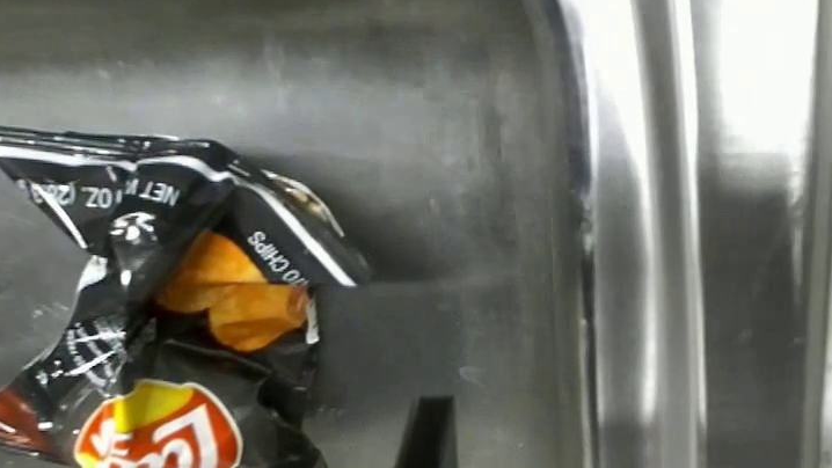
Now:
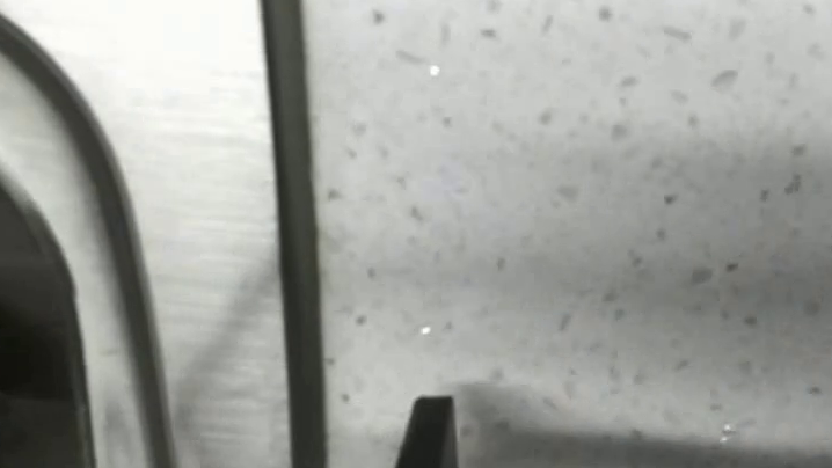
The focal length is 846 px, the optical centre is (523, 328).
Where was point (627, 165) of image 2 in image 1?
out of view
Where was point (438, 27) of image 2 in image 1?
out of view
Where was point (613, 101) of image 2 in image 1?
out of view
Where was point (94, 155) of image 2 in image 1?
out of view
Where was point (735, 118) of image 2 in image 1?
out of view
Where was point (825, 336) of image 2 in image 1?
out of view
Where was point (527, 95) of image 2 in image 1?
out of view
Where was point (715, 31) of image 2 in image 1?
out of view
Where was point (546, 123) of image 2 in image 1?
out of view
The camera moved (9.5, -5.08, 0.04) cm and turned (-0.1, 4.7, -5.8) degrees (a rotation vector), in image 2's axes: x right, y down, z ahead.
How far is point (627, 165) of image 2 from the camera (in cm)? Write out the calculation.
Match in image 1: out of view, so can't triangulate
Depth ≈ 15.8 cm
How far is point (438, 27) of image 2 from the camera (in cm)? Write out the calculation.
Match in image 1: out of view, so can't triangulate
Depth ≈ 15.0 cm
